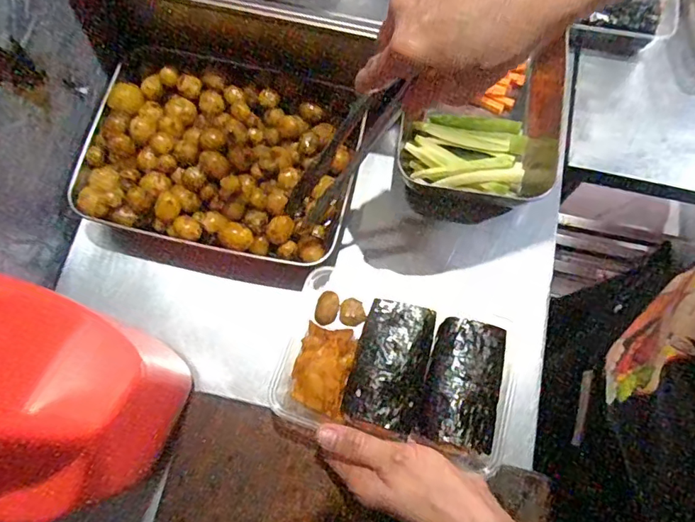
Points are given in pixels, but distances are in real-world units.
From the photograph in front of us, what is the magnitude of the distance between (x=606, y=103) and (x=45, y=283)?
601 millimetres

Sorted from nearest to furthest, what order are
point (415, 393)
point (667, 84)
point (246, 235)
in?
point (415, 393)
point (246, 235)
point (667, 84)

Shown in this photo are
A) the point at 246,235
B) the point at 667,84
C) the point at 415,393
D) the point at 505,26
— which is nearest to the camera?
the point at 505,26

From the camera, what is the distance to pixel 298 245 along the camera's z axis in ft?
1.572

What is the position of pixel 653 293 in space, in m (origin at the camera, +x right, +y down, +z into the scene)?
(0.246, 0.026, 0.403)

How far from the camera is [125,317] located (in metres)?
0.523

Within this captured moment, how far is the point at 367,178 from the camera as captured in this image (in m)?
0.522

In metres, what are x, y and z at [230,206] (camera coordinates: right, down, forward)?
(-0.111, -0.052, 0.476)

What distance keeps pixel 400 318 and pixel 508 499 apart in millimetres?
168

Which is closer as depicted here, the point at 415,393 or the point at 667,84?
the point at 415,393

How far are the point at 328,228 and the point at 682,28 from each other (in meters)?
0.450

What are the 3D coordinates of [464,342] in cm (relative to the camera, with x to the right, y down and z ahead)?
(8.9, 6.2, 38.0)

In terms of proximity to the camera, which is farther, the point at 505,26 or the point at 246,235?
the point at 246,235

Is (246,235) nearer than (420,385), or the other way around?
(420,385)

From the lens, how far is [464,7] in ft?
0.864

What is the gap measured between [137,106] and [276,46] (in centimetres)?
14.2

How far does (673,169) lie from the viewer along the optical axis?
0.523 metres

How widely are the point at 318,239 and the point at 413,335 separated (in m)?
0.150

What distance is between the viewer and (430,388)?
14.51 inches

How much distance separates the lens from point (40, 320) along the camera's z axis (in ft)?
0.939

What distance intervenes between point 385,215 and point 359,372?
195mm

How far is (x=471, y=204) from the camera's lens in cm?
50.9

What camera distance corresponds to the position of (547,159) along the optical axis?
0.527 meters
